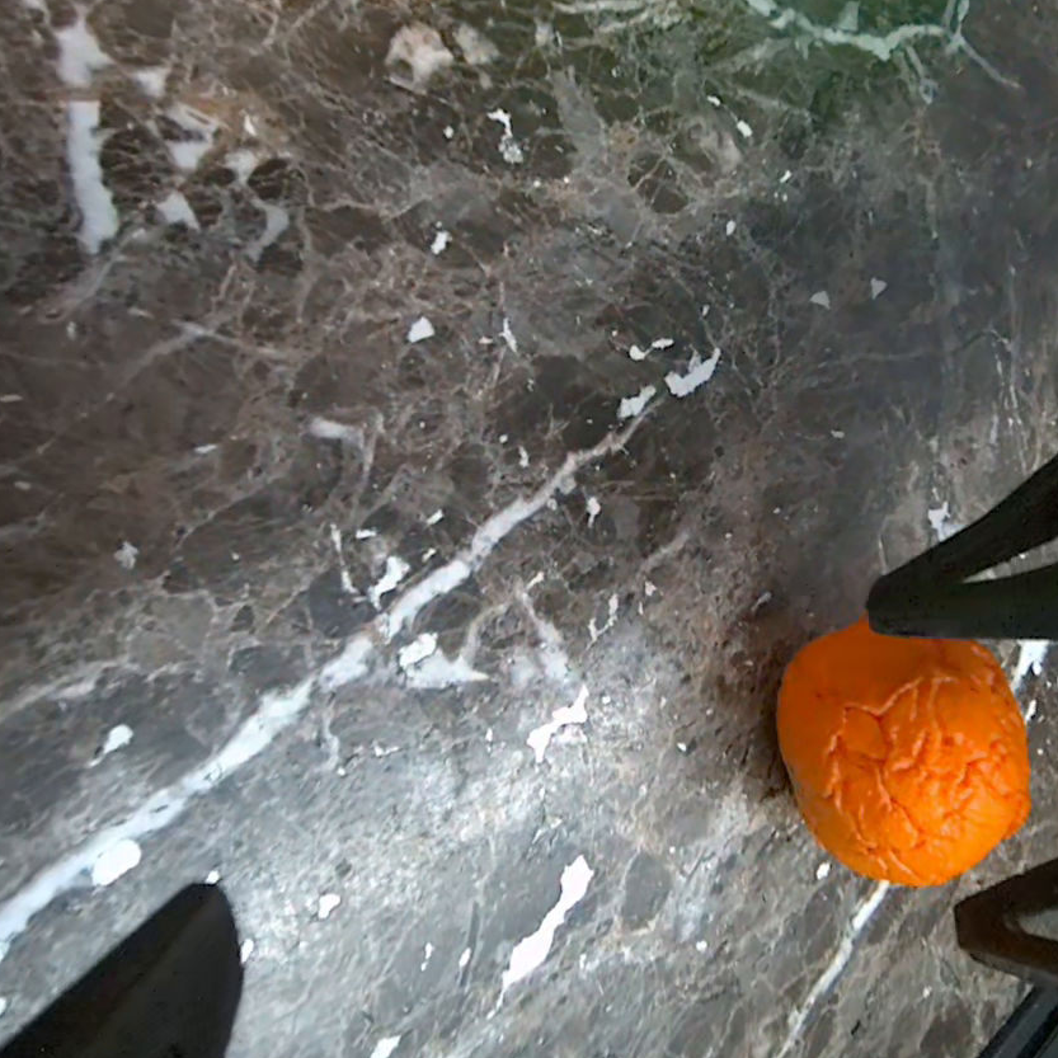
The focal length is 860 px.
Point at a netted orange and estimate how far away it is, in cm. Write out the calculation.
Location: (898, 714)
Edge pixels: (794, 787), (1020, 713)
Apparent size = √((1020 − 794)² + (787 − 713)²) = 238 px
Actual size ≈ 5.3 cm
Distance = focal length × actual size ÷ apparent size = 860 × 5.3 ÷ 238 = 19.2 cm
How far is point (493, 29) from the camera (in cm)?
20.6
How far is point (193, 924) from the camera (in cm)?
8.8
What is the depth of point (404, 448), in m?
0.189
